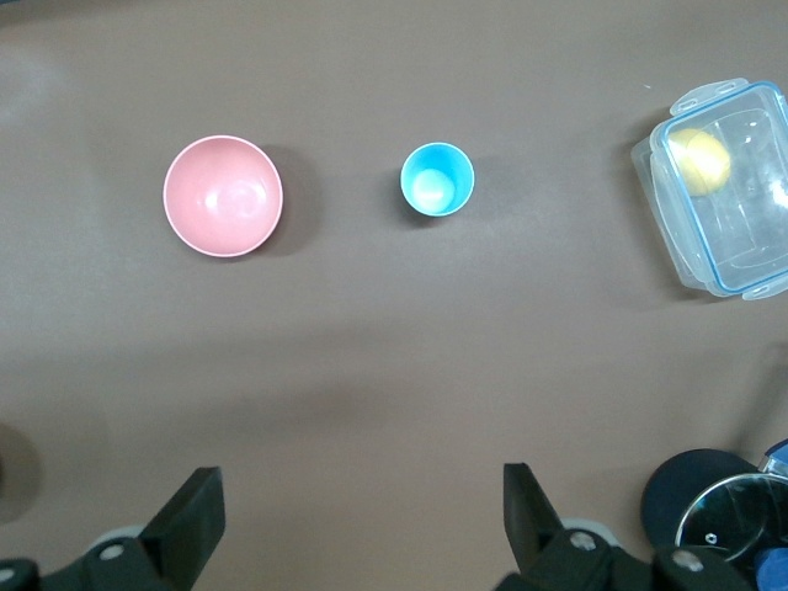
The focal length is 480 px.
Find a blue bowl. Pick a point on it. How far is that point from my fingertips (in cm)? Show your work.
Where the fingertips would meet: pixel (365, 470), depth ≈ 16.4 cm
Blue bowl: pixel (436, 179), depth ≈ 56.6 cm
Forward = object depth - fingertip depth = 56.6 - 16.4 = 40.2 cm
Right of the fingertips ≈ 5.8 cm
Down from the fingertips ≈ -20.0 cm
Straight-line distance = sqrt(forward^2 + right^2 + down^2) = sqrt(40.2^2 + 5.8^2 + (-20.0)^2) = 45.3 cm
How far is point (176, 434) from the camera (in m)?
0.604
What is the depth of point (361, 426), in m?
0.597
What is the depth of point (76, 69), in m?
0.576
